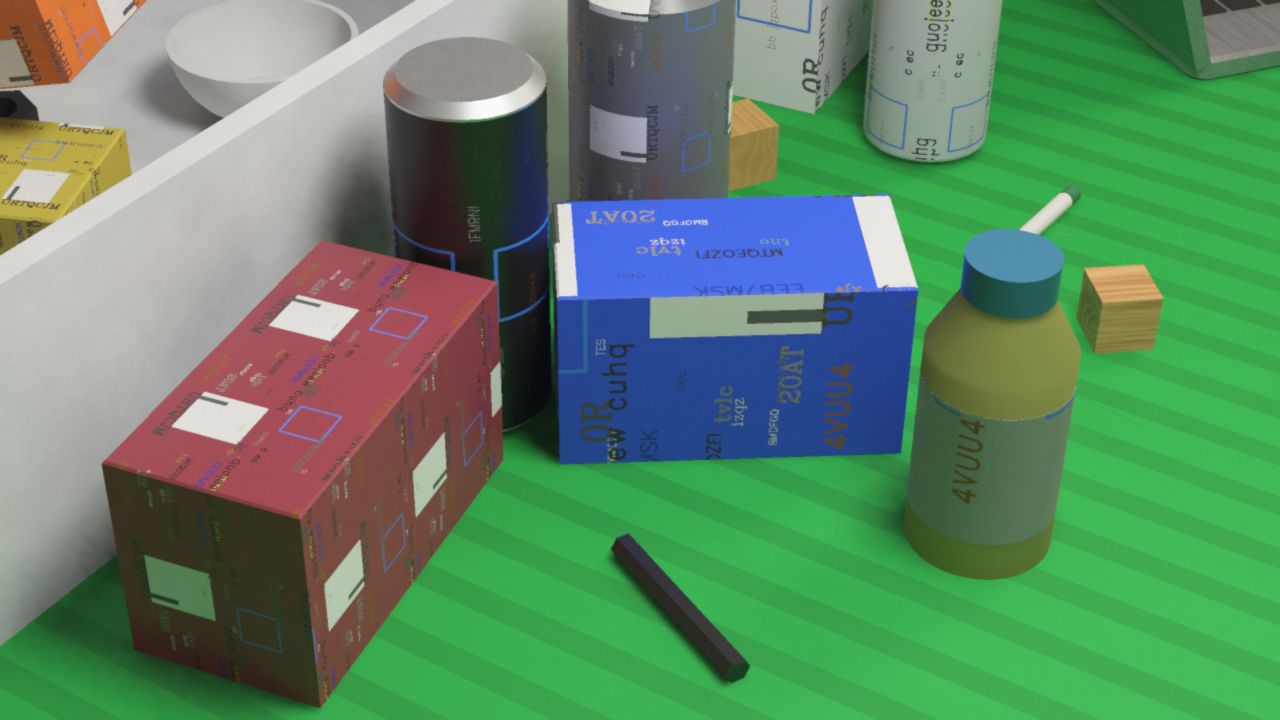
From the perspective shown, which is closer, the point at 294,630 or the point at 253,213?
the point at 294,630

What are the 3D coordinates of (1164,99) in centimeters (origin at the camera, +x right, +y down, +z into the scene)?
(23.7, -11.8, 95.1)

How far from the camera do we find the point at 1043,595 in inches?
26.78

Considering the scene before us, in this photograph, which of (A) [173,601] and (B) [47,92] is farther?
(B) [47,92]

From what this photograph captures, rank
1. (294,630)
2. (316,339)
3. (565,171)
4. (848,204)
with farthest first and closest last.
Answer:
(565,171), (848,204), (316,339), (294,630)

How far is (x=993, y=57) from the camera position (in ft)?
2.902

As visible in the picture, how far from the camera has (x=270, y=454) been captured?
0.614 metres

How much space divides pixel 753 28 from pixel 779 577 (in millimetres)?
323

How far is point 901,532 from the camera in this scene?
70.5cm

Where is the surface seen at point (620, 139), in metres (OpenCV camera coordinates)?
(-0.007, -0.079, 0.752)

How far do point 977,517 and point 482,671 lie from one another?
6.46 inches

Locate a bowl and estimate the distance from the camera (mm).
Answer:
(252, 47), 947 mm

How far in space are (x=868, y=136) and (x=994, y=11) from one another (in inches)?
3.11

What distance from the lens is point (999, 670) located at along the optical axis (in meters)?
0.652

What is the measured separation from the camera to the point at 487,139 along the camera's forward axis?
67.1 centimetres

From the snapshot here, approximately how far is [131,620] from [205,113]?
1.110ft

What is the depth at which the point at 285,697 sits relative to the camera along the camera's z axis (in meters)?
0.638

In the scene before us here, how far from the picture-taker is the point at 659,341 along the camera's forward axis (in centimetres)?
70.4
